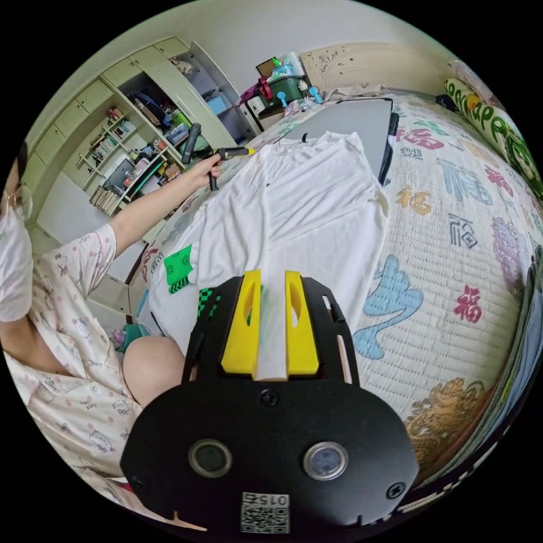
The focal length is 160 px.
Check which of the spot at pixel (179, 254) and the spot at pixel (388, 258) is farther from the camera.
the spot at pixel (179, 254)
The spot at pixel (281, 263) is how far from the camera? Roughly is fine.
339 mm
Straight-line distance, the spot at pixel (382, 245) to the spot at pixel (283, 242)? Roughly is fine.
212 mm
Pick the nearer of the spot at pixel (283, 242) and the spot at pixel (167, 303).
the spot at pixel (283, 242)
